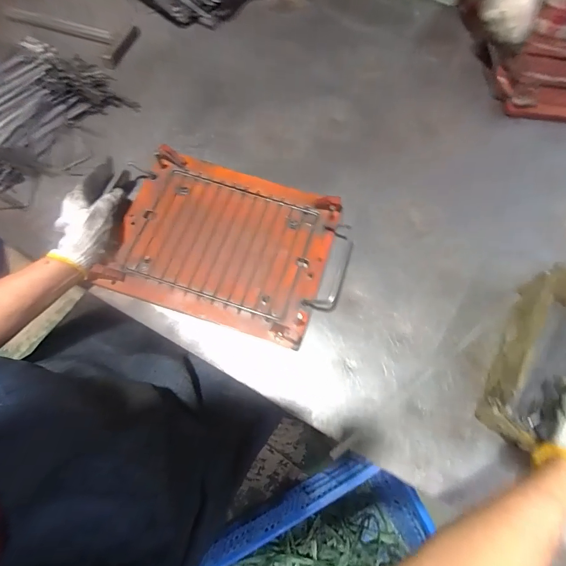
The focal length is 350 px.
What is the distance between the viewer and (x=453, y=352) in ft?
1.594

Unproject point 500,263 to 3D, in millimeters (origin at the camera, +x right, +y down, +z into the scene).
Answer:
(343, -31, 555)

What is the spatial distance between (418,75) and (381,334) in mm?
543

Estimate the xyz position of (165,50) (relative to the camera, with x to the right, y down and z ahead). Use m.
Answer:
(-0.231, -0.458, 0.693)

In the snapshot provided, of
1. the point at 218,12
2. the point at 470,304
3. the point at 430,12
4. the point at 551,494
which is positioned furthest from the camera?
the point at 430,12

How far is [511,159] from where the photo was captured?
62.6 centimetres

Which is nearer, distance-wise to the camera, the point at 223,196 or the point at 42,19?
the point at 223,196

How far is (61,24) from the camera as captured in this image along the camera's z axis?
68.5 cm

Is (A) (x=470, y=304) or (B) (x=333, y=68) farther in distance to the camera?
(B) (x=333, y=68)

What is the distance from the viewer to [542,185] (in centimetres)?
62.0

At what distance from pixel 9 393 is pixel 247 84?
61.8cm

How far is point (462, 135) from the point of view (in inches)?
25.32

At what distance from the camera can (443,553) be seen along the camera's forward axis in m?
0.273

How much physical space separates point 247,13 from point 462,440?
2.923 feet

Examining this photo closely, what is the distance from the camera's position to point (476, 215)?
1.919 feet

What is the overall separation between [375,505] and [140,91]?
118.0cm

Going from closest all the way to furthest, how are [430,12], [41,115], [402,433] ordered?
[402,433] < [41,115] < [430,12]

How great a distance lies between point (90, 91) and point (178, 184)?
0.228m

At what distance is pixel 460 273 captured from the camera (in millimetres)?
542

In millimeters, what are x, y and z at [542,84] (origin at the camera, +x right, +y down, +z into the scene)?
(500, -384, 679)

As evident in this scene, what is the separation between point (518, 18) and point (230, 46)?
0.536 metres

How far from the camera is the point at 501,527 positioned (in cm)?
27.7

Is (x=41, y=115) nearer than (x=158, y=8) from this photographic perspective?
Yes
